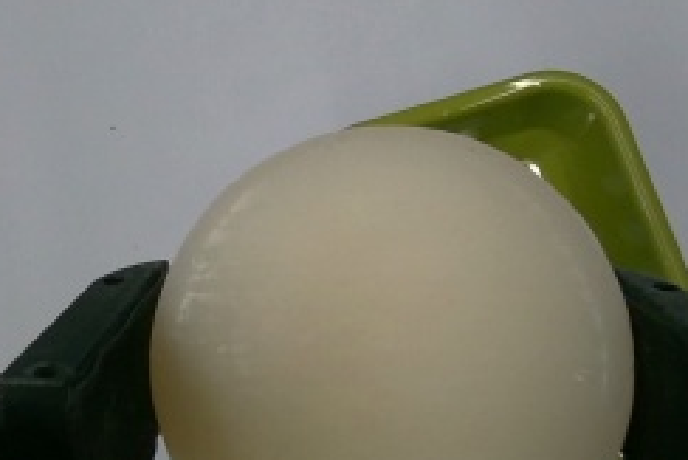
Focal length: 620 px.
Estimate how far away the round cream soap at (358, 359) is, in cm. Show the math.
Real size ≈ 6.2 cm
Endpoints: (153, 359), (630, 359)
Size in the image = 630 - 153 = 477 px
Depth = focal length * real size / size in the image = 620 * 6.2 / 477 = 8.1 cm
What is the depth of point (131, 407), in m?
0.079
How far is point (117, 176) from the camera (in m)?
0.218
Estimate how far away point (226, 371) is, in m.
0.079
